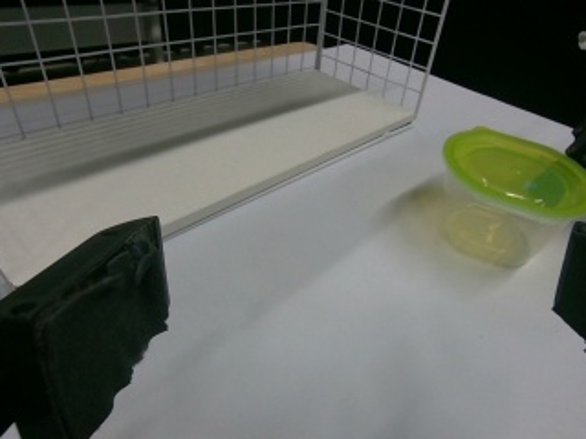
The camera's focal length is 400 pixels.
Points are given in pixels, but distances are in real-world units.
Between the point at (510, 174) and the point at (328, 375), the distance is 0.199 m.
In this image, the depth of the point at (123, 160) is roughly 0.311 m.
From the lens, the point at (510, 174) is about 0.281 m away.
